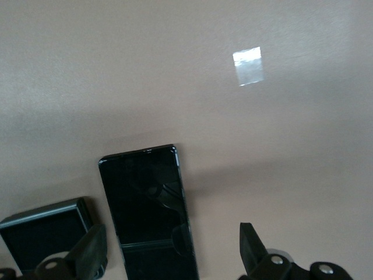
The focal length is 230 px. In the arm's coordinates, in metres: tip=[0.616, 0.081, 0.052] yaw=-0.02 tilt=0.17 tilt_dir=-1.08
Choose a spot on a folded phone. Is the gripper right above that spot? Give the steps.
Folded phone: pixel (44, 233)
Spot straight below the gripper: (172, 197)
Gap right in the picture: about -0.120 m
Gap up in the picture: about -0.028 m
Picture right, in the arm's axes = (cos(yaw), sin(yaw)) = (cos(-0.02), sin(-0.02)) = (1.000, -0.020)
Picture up, in the arm's axes = (-sin(yaw), cos(yaw)) = (0.020, 1.000)
Move = gap right * picture right + gap up * picture up = -0.120 * (1.000, -0.020) + (-0.028) * (0.020, 1.000) = (-0.121, -0.026) m
Target = tip + move = (0.616, 0.081) + (-0.121, -0.026) = (0.495, 0.055) m
Distance to move = sqrt((-0.121)^2 + (-0.026)^2) = 0.124 m
Lined up (within 0.02 m)? 0.124 >= 0.02, so no
